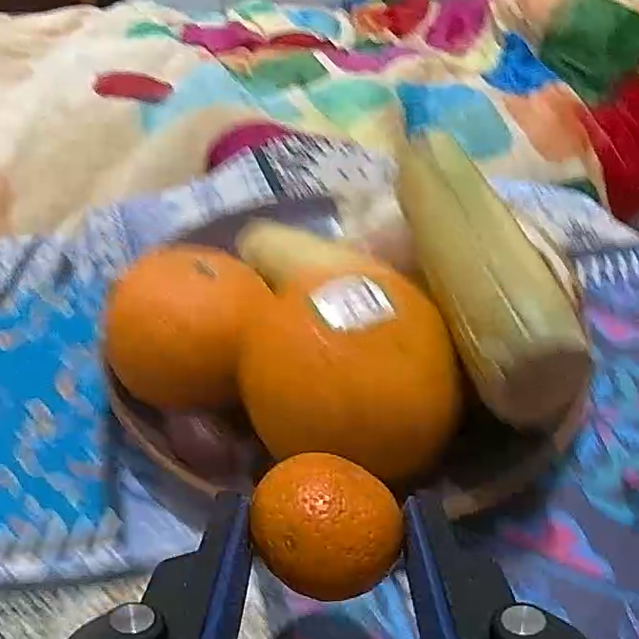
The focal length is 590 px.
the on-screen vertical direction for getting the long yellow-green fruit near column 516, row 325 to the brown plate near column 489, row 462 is down
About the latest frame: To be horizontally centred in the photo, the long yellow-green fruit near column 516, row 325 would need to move left.
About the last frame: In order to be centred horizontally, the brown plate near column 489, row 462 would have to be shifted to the left.
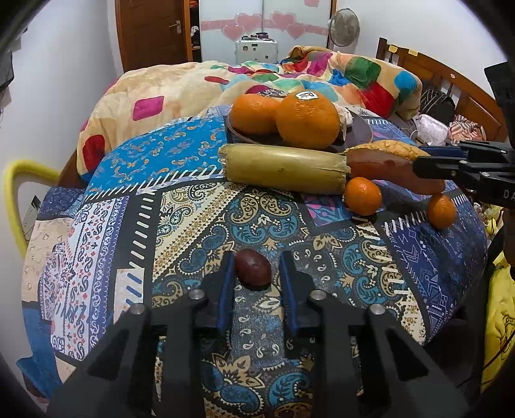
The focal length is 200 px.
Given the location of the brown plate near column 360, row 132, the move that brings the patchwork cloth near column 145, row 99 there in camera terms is 45.6 cm to the right, 20.6 cm down and 20.6 cm back.
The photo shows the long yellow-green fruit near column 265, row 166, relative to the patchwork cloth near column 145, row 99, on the right.
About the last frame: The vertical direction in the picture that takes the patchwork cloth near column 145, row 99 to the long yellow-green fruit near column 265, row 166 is down.
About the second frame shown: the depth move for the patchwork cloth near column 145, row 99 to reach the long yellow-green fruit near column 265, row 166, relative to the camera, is closer
